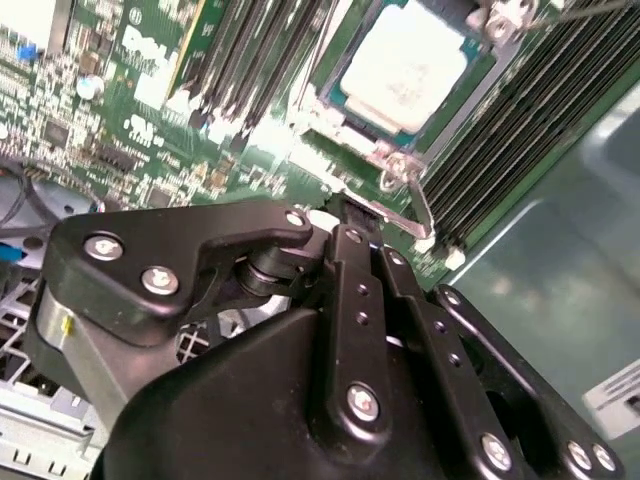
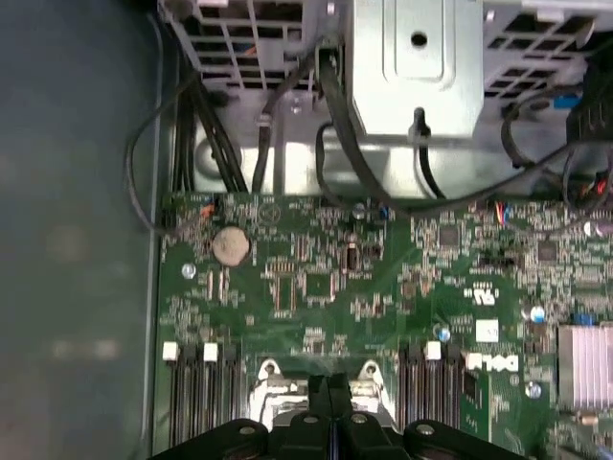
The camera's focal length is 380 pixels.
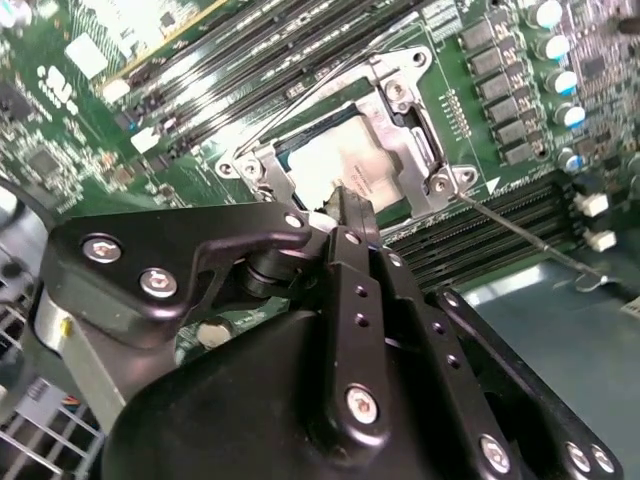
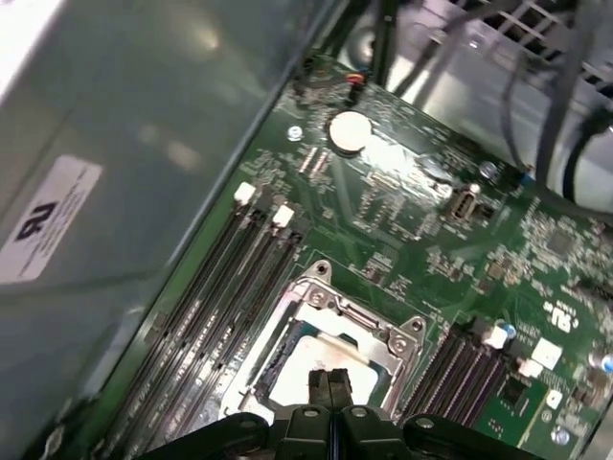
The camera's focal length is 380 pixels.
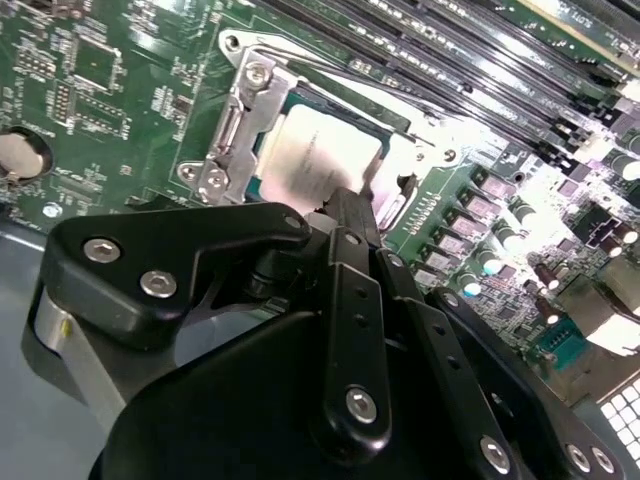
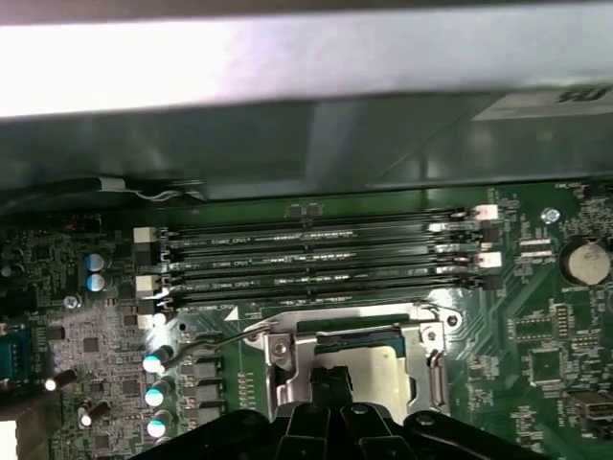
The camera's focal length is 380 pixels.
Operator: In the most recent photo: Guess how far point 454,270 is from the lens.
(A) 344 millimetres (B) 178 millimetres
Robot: B
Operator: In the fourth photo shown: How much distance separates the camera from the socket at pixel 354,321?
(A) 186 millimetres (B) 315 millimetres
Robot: A
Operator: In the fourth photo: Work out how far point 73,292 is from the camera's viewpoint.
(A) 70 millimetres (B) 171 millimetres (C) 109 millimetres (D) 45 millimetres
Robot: C
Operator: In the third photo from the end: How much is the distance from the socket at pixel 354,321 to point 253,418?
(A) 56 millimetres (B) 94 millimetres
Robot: B
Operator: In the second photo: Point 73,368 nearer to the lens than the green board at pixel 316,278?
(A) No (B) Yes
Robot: B
